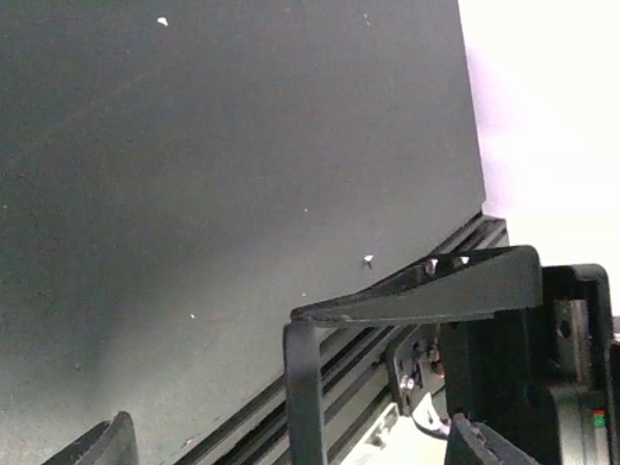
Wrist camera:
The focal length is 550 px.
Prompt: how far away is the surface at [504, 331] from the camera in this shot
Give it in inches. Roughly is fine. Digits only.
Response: 8

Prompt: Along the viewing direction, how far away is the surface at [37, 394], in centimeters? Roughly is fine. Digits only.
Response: 23

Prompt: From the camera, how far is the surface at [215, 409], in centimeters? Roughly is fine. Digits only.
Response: 31

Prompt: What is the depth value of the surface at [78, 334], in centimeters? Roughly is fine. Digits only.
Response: 24

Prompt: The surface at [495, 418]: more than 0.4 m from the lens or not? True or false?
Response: False

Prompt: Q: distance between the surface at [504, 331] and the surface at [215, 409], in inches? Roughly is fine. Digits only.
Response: 7

